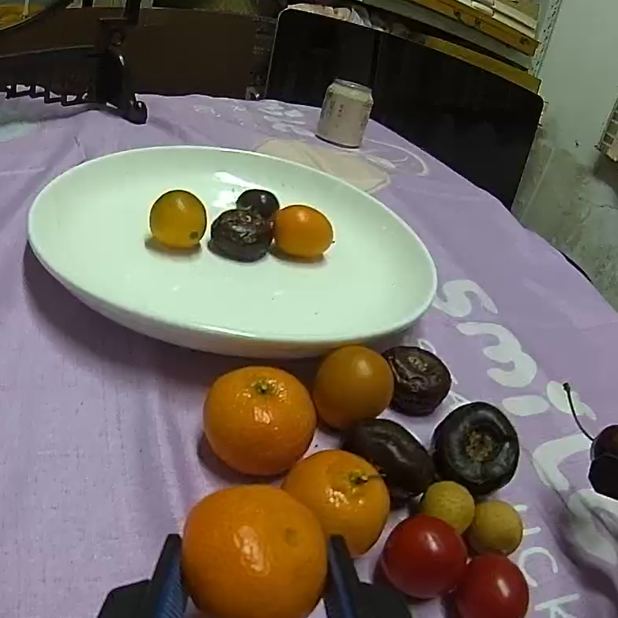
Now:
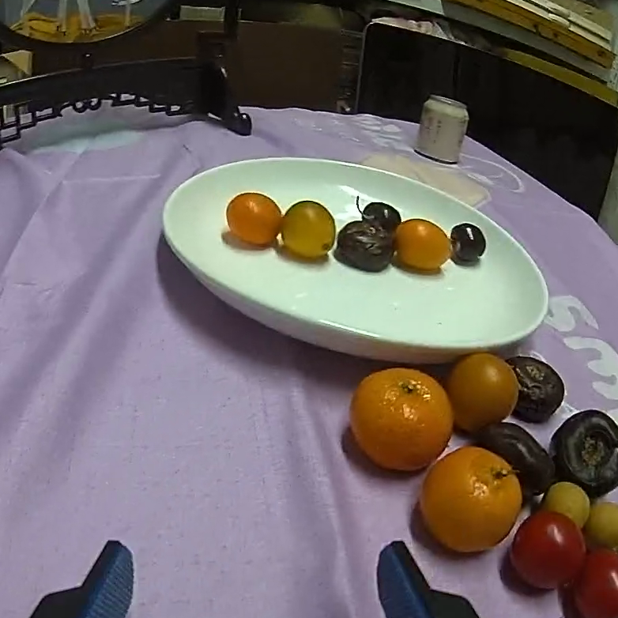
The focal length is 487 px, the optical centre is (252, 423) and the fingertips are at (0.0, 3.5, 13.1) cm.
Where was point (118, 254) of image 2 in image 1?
out of view
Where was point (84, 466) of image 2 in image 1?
out of view
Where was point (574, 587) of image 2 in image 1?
[456, 595]
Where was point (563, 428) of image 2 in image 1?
[446, 423]
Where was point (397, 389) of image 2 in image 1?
[250, 390]
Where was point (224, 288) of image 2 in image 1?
[76, 287]
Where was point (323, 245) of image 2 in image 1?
[192, 235]
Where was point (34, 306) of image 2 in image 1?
out of view
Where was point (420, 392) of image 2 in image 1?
[275, 392]
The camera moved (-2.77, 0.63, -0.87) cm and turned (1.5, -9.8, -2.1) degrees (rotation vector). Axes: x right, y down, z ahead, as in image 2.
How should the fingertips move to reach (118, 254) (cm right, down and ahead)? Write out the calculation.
Match in image 1: out of view, so can't triangulate
Depth ≈ 28.9 cm
Right of the camera ≈ -8.6 cm
Down from the camera ≈ -10.7 cm
Offset = (right, down, depth) - fingertips = (-8.6, -10.7, 28.9) - (0.0, 3.5, 13.1) = (-8.6, -14.2, 15.8) cm
Between the fingers? no
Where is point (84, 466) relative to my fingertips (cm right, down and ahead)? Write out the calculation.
Match in image 1: out of view, so can't triangulate
Depth ≈ 18.1 cm
Right of the camera ≈ -6.5 cm
Down from the camera ≈ 1.7 cm
Offset = (right, down, depth) - fingertips = (-6.5, 1.7, 18.1) - (0.0, 3.5, 13.1) = (-6.5, -1.8, 5.0) cm
Between the fingers? no
